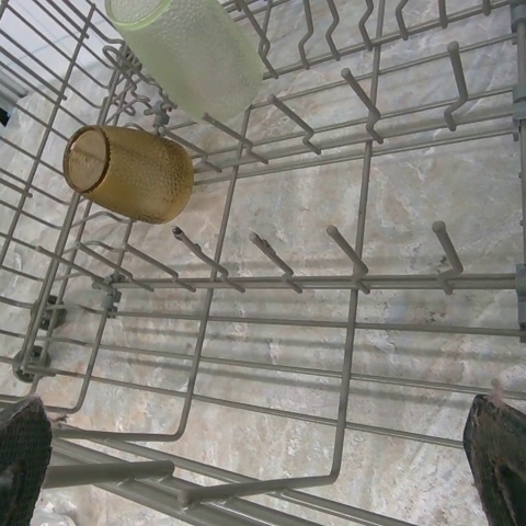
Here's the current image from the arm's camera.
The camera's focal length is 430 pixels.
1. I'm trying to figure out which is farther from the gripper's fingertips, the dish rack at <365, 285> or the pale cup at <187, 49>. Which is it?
the pale cup
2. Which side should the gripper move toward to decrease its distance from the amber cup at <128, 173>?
left
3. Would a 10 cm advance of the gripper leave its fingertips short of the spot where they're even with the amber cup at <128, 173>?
yep
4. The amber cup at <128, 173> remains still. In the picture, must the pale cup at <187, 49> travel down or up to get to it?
down
